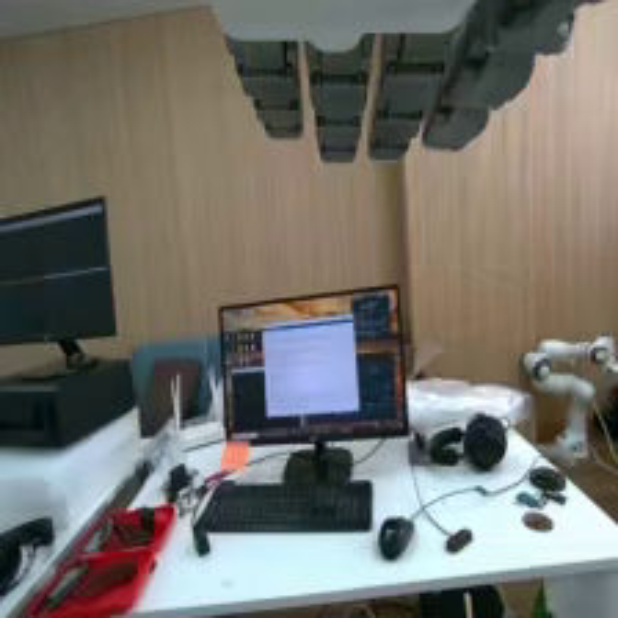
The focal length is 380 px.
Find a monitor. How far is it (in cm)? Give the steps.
Position in the image: (315, 371)
Endpoints: (223, 391), (405, 377)
Size in the image = √((405 - 223)² + (391 - 377)²) = 183 px
True size ≈ 53.1 cm
Depth = focal length × true size / size in the image = 380 × 53.1 / 183 = 110.3 cm
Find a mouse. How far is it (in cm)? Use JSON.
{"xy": [395, 533], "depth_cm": 79.7}
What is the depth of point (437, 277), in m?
2.470
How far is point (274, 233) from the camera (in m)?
2.640
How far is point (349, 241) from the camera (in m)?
2.651
